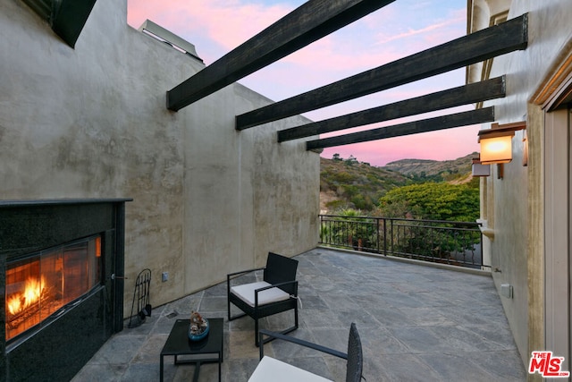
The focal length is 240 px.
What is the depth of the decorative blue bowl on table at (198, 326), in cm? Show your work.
Endpoints: (197, 311), (197, 341)
Real size ≈ 24.2 cm
Apparent size = 341 - 311 = 30 px
Depth = focal length × real size / apparent size = 240 × 24.2 / 30 = 193.6 cm
